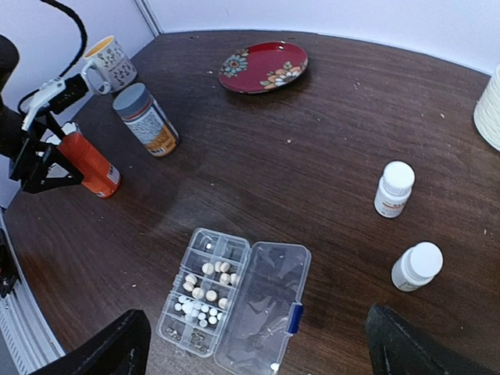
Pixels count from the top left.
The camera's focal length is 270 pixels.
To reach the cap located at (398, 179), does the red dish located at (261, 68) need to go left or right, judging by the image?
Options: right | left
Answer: right
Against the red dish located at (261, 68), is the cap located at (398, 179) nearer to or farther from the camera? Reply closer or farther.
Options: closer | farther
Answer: closer
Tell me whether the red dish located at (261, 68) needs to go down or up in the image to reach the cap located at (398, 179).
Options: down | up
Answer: down
